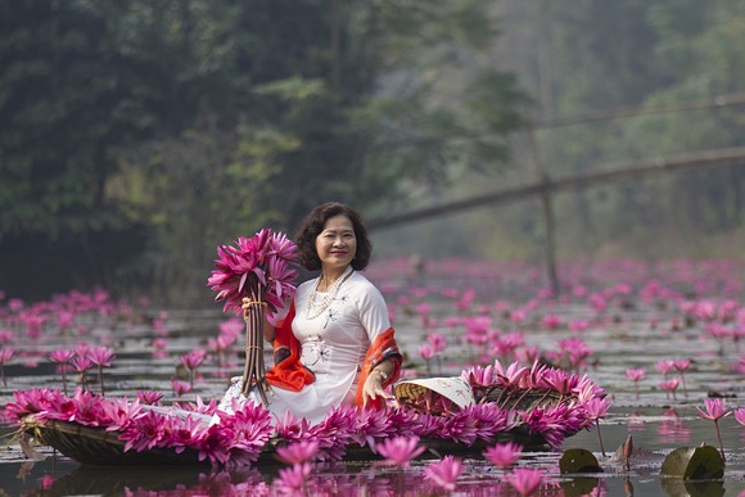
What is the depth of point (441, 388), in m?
14.047
